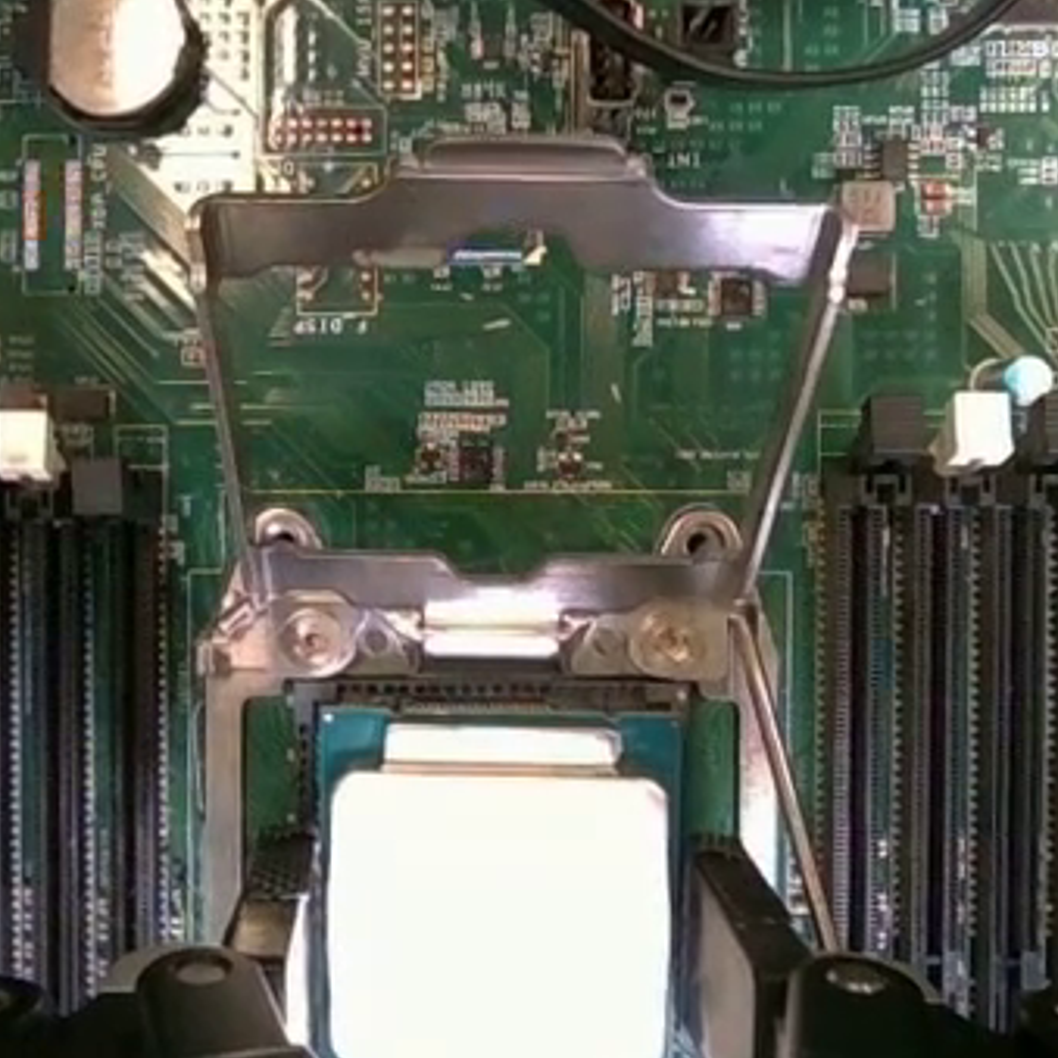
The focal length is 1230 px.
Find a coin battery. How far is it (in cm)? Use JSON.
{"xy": [113, 42], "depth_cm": 16.2}
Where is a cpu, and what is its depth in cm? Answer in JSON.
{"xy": [497, 937], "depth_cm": 15.1}
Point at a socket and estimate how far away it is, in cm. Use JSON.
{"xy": [491, 678], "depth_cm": 15.9}
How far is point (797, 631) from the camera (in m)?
0.163
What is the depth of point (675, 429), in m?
0.164
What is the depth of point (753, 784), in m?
0.162
